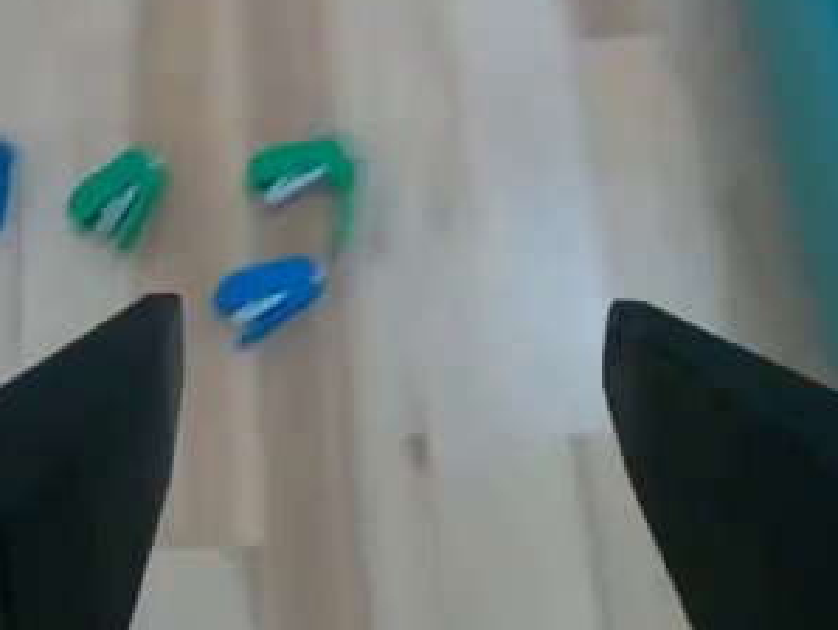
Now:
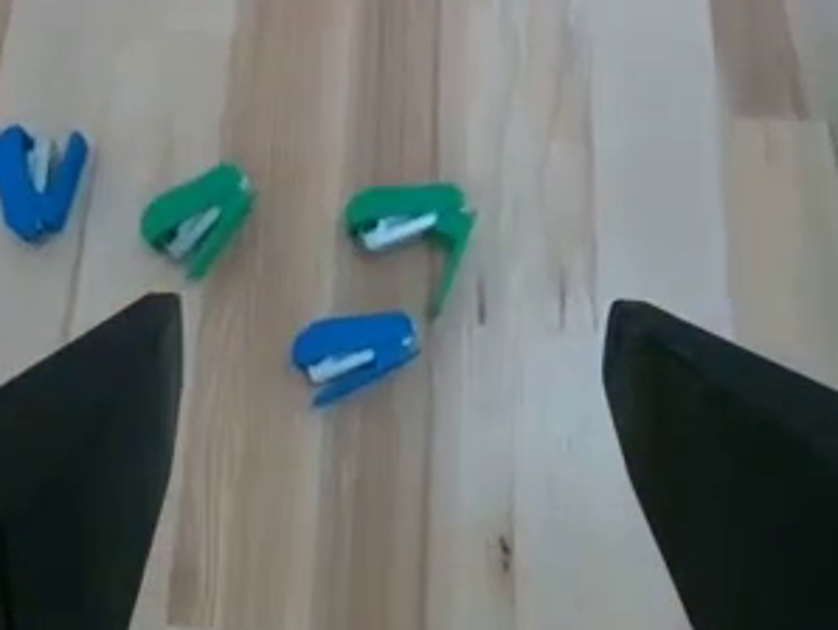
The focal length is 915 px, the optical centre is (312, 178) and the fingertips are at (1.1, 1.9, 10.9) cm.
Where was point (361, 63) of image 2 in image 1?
[246, 38]
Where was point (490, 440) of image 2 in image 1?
[399, 352]
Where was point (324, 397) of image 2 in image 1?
[249, 337]
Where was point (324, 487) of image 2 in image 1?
[258, 413]
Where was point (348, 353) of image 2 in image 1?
[265, 297]
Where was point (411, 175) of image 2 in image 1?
[302, 133]
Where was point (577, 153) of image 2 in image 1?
[446, 91]
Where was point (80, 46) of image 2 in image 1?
out of view
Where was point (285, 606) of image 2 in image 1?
[238, 518]
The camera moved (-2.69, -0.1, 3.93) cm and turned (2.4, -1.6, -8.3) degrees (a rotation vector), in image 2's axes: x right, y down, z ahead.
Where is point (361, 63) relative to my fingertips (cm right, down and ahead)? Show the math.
Match in image 1: (246, 38)
Lens distortion: small
Corrected for the turn = (246, 38) rotated by (-2.4, 1.6, 8.3) degrees = (290, 71)
Shift in x = 290 − 361 = -71 px
Pixels from centre = 290 − 312 = -22 px
Depth = (focal length × move right − pixels from centre × move ahead) / shift = (915 × (-2.69) − (-22) × 3.93) / (-71) = (-2461.35 − (-86.46)) / (-71) = -2374.89 / (-71) = 33.4 cm
Right of the camera = (x − centre x) × depth / focal length = (361 − 312) × 33.4 / 915 = 1.8 cm
Down from the camera = (y − centre y) × depth / focal length = (63 − 178) × 33.4 / 915 = -4.2 cm
From the fingertips = (right, down, depth) − fingertips = (1.8, -4.2, 33.4) − (1.1, 1.9, 10.9) = (0.7, -6.1, 22.5) cm
Between the fingers? no
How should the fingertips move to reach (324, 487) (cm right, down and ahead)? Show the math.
Match in image 1: (258, 413)
Lens distortion: small
Corrected for the turn = (258, 413) rotated by (-2.4, 1.6, 8.3) degrees = (247, 445)
Shift in x = 247 − 324 = -77 px
Pixels from centre = 247 − 312 = -65 px
Depth = (focal length × move right − pixels from centre × move ahead) / shift = (915 × (-2.69) − (-65) × 3.93) / (-77) = (-2461.35 − (-255.45)) / (-77) = -2205.9 / (-77) = 28.6 cm
Right of the camera = (x − centre x) × depth / focal length = (324 − 312) × 28.6 / 915 = 0.4 cm
Down from the camera = (y − centre y) × depth / focal length = (487 − 178) × 28.6 / 915 = 9.7 cm
From the fingertips = (right, down, depth) − fingertips = (0.4, 9.7, 28.6) − (1.1, 1.9, 10.9) = (-0.7, 7.8, 17.7) cm
Between the fingers? no
